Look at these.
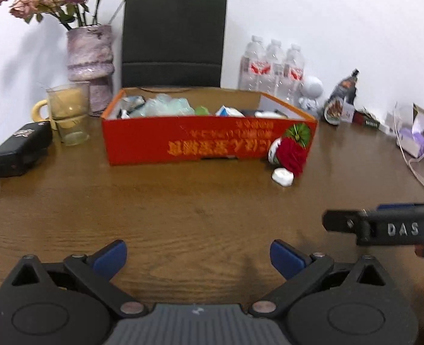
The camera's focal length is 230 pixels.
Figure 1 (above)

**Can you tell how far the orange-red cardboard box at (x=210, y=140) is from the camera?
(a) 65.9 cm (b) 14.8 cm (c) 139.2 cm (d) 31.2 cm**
d

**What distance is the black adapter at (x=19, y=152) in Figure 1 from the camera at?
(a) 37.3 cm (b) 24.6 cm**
b

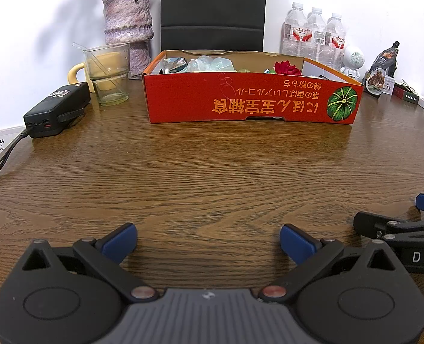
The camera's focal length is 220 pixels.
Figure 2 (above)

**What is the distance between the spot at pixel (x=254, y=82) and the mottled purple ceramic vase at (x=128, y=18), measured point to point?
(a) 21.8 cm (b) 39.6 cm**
b

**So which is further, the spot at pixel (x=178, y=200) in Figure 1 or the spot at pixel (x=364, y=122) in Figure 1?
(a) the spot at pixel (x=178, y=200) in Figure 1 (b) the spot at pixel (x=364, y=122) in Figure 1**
b

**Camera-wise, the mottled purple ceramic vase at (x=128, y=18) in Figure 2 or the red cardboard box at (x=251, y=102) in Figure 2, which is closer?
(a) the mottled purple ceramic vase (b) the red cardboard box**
b

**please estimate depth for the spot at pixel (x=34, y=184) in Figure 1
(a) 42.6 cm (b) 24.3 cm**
b

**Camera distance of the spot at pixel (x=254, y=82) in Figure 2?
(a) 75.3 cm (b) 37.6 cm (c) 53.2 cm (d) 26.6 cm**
d

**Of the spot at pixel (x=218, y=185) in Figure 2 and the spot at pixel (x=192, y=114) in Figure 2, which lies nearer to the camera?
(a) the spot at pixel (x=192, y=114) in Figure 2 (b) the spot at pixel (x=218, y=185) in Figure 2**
b

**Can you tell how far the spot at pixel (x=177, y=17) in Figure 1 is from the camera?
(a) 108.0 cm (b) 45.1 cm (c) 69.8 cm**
b

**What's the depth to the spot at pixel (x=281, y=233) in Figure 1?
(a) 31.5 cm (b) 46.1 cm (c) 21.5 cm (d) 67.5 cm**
c

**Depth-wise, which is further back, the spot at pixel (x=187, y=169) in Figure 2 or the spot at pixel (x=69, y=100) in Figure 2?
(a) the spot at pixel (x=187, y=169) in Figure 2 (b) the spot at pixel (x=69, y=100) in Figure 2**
b

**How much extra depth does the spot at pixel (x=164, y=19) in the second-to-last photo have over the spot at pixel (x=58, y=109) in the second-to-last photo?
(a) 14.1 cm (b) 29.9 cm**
a

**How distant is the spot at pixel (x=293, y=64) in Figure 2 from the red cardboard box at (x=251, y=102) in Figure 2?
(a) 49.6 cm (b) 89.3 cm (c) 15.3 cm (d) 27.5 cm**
d

